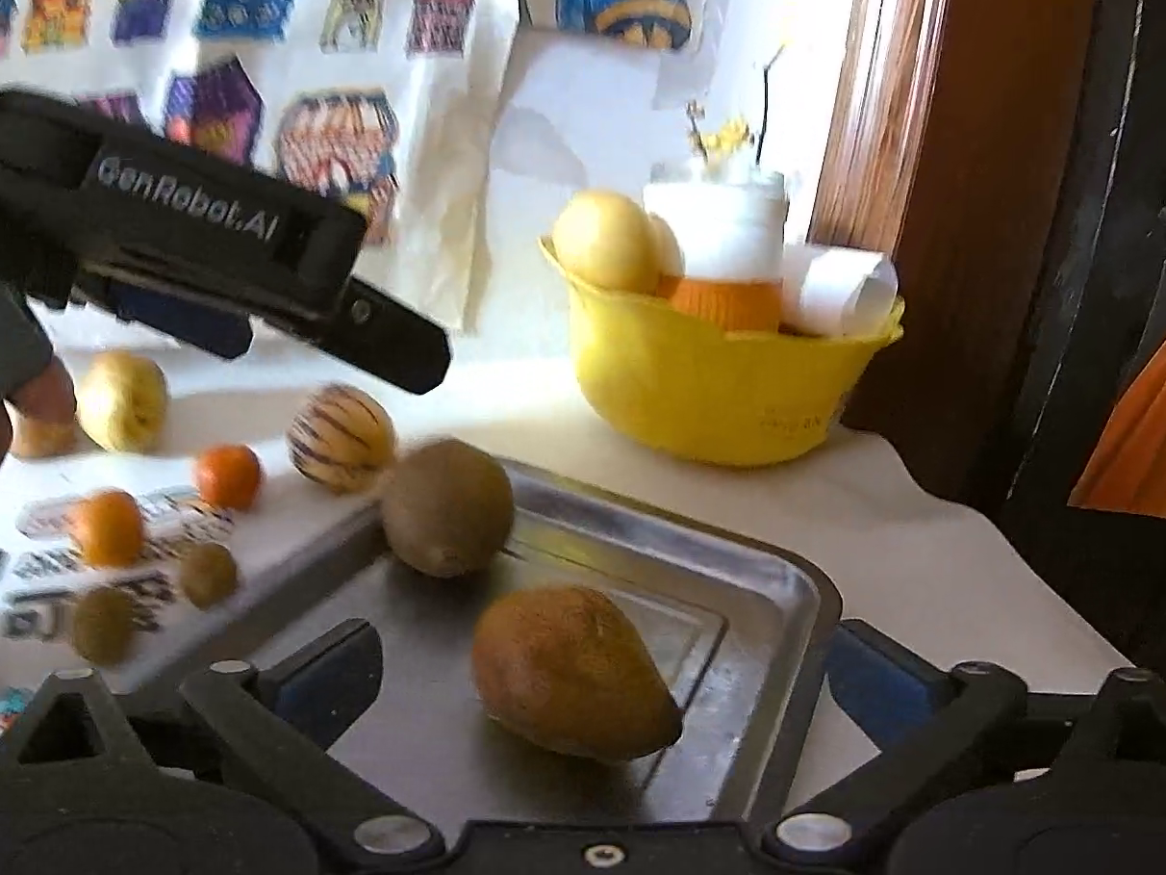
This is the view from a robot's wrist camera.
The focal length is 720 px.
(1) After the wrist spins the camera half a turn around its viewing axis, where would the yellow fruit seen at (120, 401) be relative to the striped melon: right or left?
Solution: right
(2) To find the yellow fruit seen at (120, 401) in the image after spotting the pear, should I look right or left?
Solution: left
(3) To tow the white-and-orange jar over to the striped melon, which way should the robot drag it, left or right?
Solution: left
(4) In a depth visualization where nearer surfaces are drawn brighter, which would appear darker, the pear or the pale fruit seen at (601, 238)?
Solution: the pale fruit
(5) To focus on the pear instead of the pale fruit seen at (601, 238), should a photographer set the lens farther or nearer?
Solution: nearer
